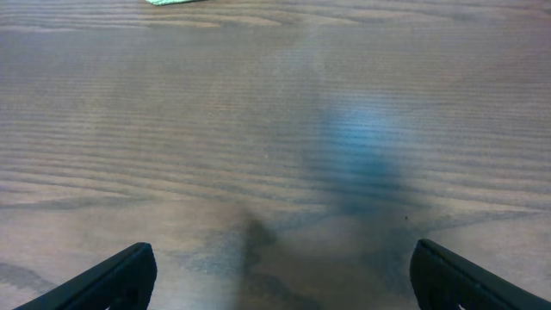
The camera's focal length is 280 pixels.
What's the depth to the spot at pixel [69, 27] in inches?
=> 11.8
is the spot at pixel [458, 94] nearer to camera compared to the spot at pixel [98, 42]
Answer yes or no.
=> yes
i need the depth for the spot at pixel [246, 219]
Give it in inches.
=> 7.3
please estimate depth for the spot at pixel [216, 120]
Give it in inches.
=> 8.8
